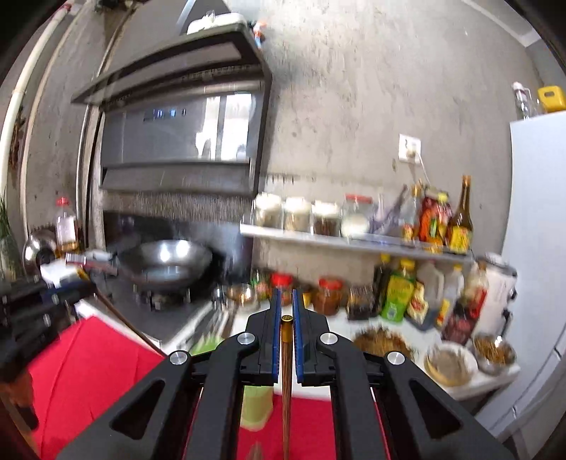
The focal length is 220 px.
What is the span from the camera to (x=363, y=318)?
0.69m

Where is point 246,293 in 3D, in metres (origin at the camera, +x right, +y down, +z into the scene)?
(-0.136, 0.177, 0.732)

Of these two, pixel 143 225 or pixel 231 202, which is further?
pixel 143 225

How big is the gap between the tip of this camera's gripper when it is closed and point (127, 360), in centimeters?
52.3

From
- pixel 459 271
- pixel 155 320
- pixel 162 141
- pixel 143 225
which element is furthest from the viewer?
pixel 143 225

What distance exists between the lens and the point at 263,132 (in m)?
0.66

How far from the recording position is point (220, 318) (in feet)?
2.11

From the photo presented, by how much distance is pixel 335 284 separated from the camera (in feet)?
2.29

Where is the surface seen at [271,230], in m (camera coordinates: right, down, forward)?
(-0.042, -0.034, 0.631)

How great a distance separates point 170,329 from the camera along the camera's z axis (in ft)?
1.72

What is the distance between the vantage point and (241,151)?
2.189ft

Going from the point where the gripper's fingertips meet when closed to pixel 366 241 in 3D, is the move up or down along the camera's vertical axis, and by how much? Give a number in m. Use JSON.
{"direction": "up", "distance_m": 0.039}

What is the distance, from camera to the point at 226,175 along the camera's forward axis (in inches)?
28.17

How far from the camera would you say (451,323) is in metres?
0.53

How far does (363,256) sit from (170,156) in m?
0.81

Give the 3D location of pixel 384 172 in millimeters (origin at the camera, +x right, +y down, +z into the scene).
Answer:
(334, -234, 658)

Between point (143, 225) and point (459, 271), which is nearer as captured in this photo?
point (459, 271)

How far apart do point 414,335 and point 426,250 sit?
0.30 meters

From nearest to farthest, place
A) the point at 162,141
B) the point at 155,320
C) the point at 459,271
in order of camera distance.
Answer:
the point at 155,320
the point at 459,271
the point at 162,141

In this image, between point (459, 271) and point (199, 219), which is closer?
point (459, 271)

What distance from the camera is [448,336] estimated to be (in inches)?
20.68

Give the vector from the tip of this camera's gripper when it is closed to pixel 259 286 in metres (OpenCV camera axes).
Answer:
(-0.092, 0.120, 0.624)

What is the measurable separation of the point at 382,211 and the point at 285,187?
33.0 centimetres

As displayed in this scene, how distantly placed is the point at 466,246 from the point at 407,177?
0.32 metres

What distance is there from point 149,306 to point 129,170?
0.64 m

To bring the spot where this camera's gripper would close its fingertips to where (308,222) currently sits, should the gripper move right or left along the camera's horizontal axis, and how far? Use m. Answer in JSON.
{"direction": "right", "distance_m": 0.067}

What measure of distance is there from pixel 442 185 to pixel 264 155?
653 millimetres
